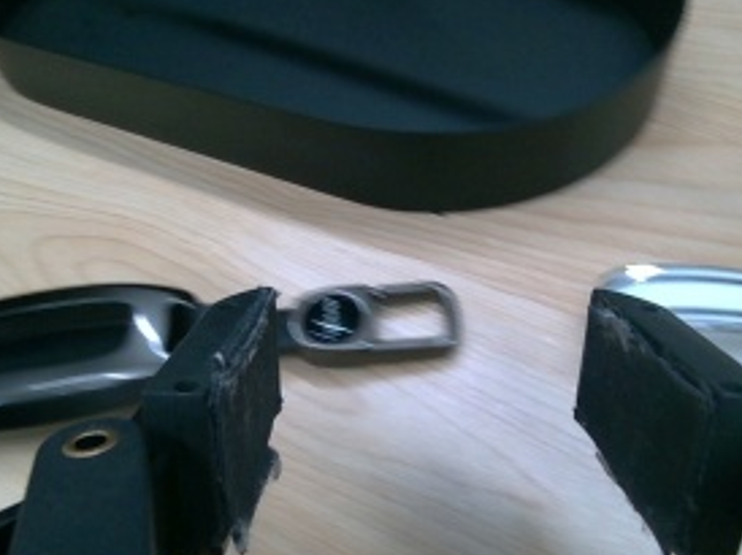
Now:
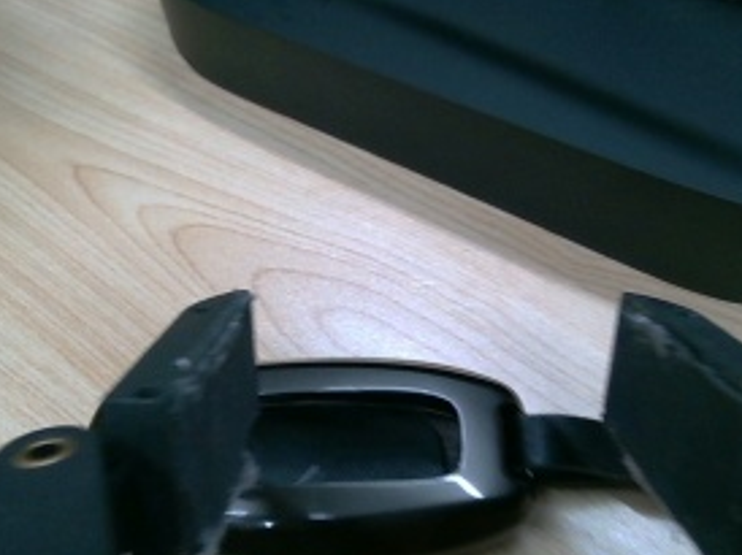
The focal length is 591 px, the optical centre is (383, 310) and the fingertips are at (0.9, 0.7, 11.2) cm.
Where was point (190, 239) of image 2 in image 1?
out of view
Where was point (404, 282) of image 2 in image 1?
[151, 233]
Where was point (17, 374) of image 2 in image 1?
out of view
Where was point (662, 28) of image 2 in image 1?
[411, 2]
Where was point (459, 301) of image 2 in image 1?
[191, 241]
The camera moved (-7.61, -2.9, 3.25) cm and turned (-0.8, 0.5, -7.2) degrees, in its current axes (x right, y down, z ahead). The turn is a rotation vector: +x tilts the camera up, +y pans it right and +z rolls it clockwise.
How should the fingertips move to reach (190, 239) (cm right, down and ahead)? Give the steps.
Same point in image 1: out of view, so can't triangulate
Depth by eye ≈ 16.2 cm
Right of the camera = (x - centre x) × depth / focal length = (190 - 383) × 16.2 / 591 = -5.3 cm
Down from the camera = (y - centre y) × depth / focal length = (239 - 310) × 16.2 / 591 = -1.9 cm
From the fingertips = (right, down, depth) - fingertips = (-5.3, -1.9, 16.2) - (0.9, 0.7, 11.2) = (-6.2, -2.6, 5.0) cm
Would the fingertips close on that exact spot? no
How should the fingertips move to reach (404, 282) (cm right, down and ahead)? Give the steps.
Same point in image 1: (151, 233)
Lens distortion: small
Corrected for the turn = (151, 233) rotated by (0.8, -0.5, 7.2) degrees = (157, 195)
Parallax in x = 157 - 404 = -247 px
Pixels from centre = 157 - 383 = -226 px
Depth = (focal length × move right - pixels from centre × move ahead) / parallax = (591 × (-7.61) - (-226) × 3.25) / (-247) = (-4497.51 - (-734.5)) / (-247) = -3763.01 / (-247) = 15.2 cm
Right of the camera = (x - centre x) × depth / focal length = (404 - 383) × 15.2 / 591 = 0.5 cm
Down from the camera = (y - centre y) × depth / focal length = (282 - 310) × 15.2 / 591 = -0.7 cm
From the fingertips = (right, down, depth) - fingertips = (0.5, -0.7, 15.2) - (0.9, 0.7, 11.2) = (-0.4, -1.4, 4.0) cm
Would the fingertips close on that exact spot? no
